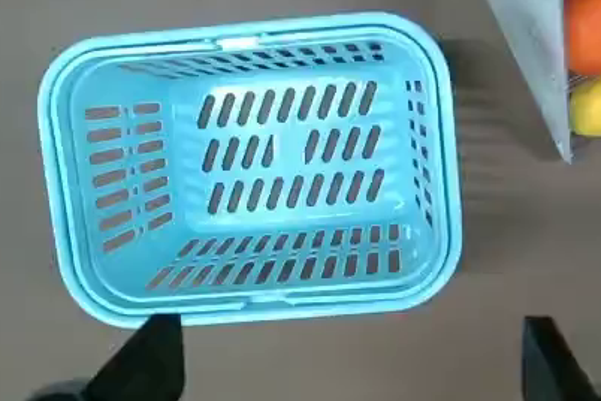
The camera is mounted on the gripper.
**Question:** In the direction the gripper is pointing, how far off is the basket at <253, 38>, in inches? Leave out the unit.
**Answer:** 12

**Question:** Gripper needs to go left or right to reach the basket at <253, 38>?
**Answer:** left

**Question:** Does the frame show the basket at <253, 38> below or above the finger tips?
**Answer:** above

